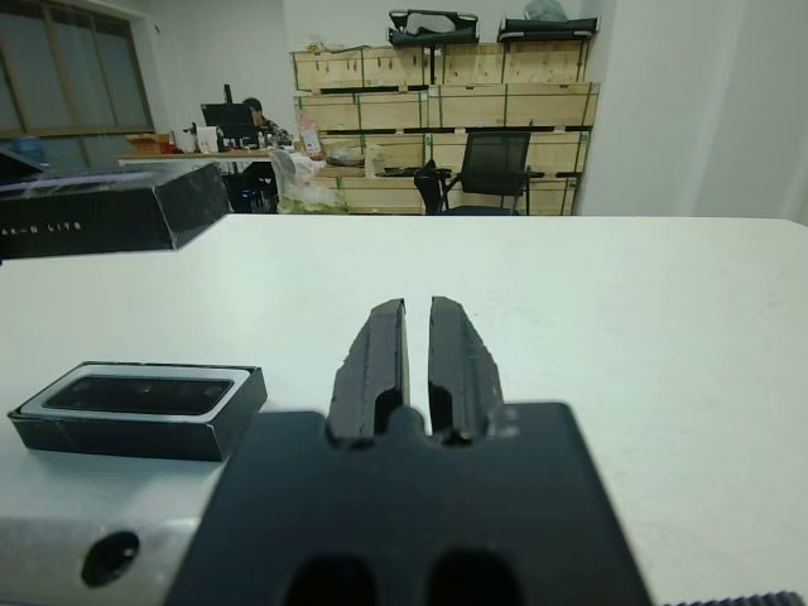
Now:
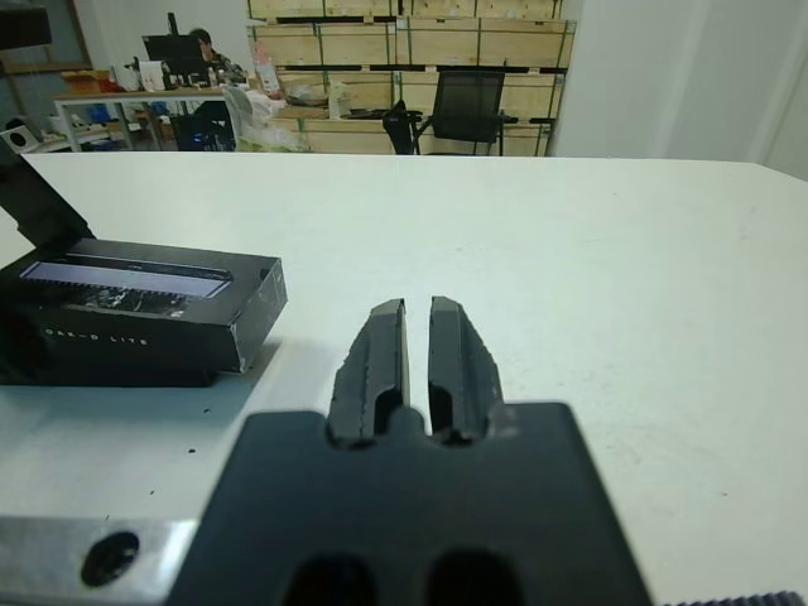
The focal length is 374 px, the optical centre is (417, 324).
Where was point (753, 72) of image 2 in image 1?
[782, 124]
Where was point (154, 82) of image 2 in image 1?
[209, 145]
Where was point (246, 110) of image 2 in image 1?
[290, 170]
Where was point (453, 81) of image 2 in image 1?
[481, 141]
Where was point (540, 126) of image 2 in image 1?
[567, 180]
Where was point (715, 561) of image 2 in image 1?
out of view
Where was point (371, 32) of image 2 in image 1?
[405, 99]
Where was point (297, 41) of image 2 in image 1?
[338, 108]
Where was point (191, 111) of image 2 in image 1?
[240, 170]
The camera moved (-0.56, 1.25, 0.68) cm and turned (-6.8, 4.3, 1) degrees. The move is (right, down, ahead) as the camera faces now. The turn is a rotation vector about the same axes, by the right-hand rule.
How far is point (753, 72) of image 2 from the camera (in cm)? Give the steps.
Same point in image 1: (782, 124)
Lens distortion: too large to triangulate
Depth ~ 201.6 cm
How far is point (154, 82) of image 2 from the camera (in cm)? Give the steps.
Same point in image 1: (209, 145)
Lens distortion: small
Without the rotation = (209, 145) rotated by (6.8, -4.3, -1) degrees = (150, 81)
Shift in x = 150 - 154 = -4 px, too small to triangulate
Depth ~ 308.7 cm
